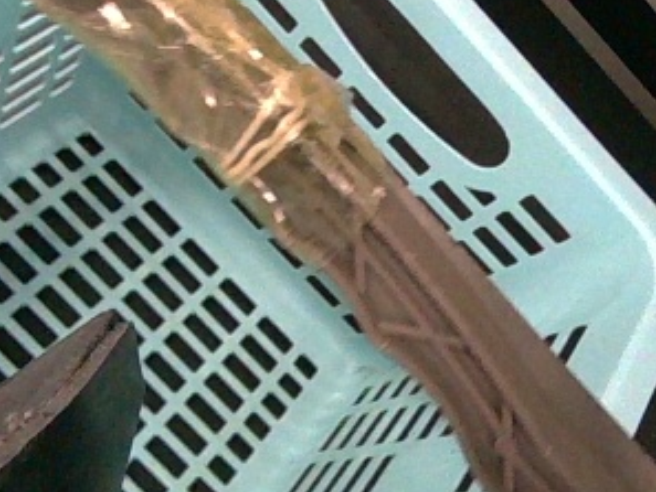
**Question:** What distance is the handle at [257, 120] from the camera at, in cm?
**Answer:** 11.6 centimetres

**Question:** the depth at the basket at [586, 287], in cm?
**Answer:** 36.1 centimetres

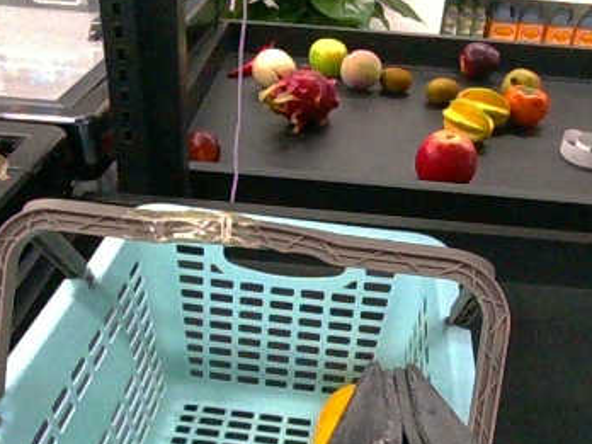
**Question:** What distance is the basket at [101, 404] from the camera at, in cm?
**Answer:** 51.1 centimetres

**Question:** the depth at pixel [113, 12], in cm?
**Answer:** 76.7 centimetres

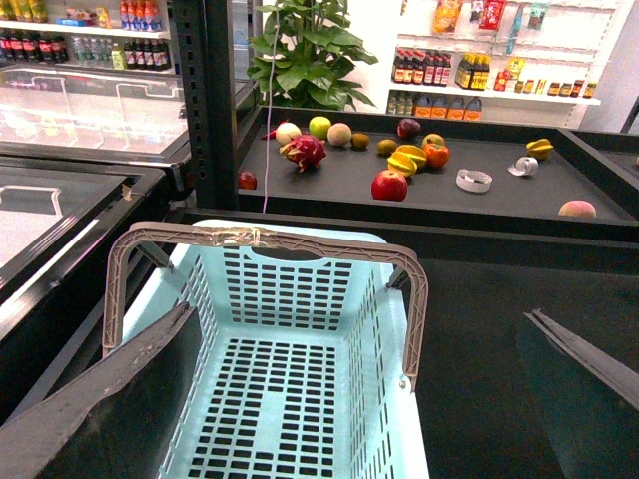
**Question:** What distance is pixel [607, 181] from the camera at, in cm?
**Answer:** 123.3 centimetres

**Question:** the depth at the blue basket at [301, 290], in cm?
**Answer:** 63.1 centimetres

